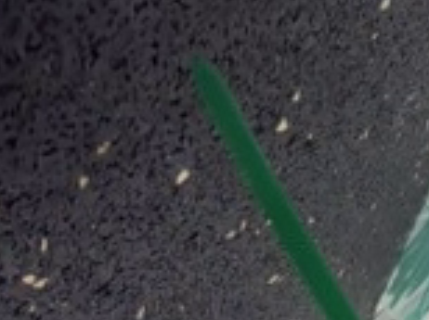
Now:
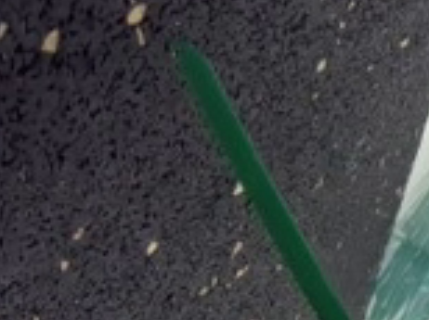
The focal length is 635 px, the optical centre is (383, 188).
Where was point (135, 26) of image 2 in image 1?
out of view
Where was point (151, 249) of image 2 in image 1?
[181, 178]
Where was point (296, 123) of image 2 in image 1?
[351, 63]
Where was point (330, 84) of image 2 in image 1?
[390, 26]
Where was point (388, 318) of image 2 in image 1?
[409, 291]
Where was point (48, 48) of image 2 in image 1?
out of view
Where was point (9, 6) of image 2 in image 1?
out of view
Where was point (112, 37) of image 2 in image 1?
out of view
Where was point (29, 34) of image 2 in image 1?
out of view
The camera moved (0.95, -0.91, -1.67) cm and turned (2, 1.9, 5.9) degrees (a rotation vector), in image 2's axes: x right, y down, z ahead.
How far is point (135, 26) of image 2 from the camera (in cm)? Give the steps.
In image 1: out of view, so can't triangulate
Estimated depth ≈ 12.3 cm
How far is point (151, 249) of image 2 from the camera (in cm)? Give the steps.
In image 1: (181, 178)
Lens distortion: too large to triangulate
Estimated depth ≈ 17.5 cm
